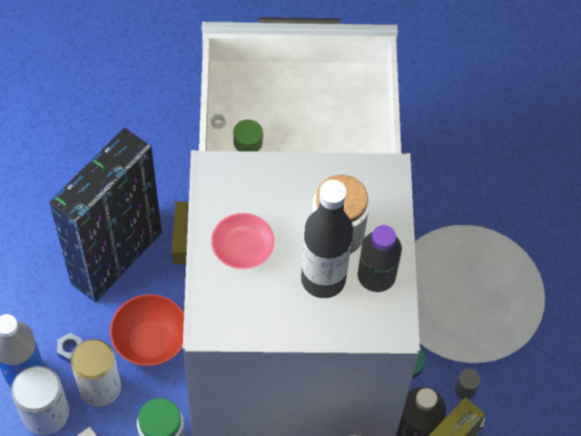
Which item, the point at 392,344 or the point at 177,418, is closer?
the point at 392,344

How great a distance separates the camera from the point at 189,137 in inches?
93.31

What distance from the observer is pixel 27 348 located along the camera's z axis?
6.633 ft

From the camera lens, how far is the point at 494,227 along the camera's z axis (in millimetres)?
2300

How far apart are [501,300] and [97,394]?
676 millimetres

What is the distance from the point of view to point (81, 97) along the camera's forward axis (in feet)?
7.887

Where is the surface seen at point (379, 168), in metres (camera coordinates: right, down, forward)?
(0.124, -0.068, 1.871)

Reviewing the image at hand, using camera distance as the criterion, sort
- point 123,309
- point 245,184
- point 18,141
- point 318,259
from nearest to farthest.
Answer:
1. point 318,259
2. point 245,184
3. point 123,309
4. point 18,141

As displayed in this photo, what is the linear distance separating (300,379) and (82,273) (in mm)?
488

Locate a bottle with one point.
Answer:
(327,243)

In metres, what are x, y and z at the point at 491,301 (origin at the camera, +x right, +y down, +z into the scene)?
(0.331, 0.137, 2.229)

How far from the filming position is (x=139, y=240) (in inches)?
87.09

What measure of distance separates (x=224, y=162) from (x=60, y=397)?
459 mm

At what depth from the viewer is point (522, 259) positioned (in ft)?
7.401

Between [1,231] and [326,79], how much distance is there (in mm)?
633

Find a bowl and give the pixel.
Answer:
[242, 241]

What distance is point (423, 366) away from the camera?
215.7 centimetres

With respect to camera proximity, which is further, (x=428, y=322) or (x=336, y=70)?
(x=428, y=322)

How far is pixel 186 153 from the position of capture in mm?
2354
